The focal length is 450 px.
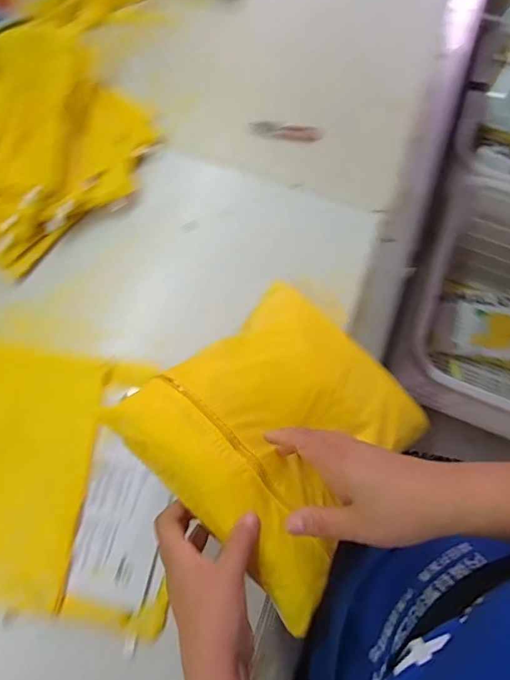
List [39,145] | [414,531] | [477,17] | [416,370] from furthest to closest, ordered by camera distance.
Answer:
[416,370] > [477,17] > [39,145] > [414,531]

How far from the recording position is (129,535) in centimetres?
48.7

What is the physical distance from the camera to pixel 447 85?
71.9cm

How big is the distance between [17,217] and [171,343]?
0.26 m

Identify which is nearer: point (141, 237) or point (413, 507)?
point (413, 507)

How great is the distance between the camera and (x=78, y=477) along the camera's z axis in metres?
0.53

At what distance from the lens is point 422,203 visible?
0.65 m

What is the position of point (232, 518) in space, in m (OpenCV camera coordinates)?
(-0.019, 0.145, 0.376)

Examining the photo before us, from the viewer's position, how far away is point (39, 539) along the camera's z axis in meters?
0.50

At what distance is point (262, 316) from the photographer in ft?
1.66

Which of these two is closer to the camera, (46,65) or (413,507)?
(413,507)

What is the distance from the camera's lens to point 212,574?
34.5 cm

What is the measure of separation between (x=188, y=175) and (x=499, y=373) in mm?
1303

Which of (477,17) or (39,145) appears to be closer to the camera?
(39,145)

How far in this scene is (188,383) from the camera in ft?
1.41

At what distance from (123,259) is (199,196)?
138 millimetres

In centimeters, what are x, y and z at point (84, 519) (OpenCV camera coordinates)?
(-18.5, 19.2, 48.7)

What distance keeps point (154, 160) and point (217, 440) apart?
0.43m

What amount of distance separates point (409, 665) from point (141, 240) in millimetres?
520

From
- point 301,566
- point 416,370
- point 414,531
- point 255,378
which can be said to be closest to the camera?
point 414,531

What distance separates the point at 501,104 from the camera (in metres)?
1.31

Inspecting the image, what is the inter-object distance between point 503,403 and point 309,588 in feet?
2.80

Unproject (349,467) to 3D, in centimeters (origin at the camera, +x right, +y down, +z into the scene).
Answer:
(6.9, 9.4, 34.2)
